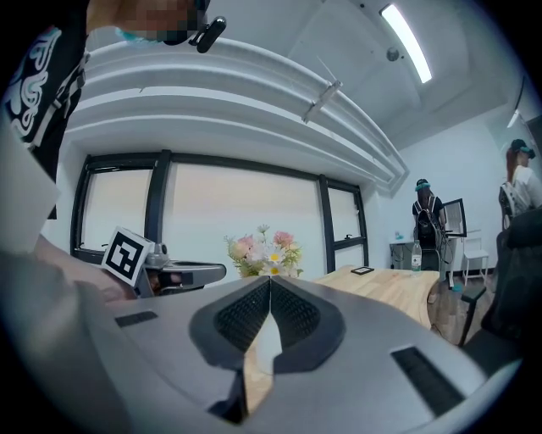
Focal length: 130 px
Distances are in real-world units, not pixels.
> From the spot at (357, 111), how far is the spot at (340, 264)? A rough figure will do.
approx 1700 mm
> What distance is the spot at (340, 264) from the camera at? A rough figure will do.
1506 mm, roughly.
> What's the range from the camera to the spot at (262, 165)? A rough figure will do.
1212 mm or so.
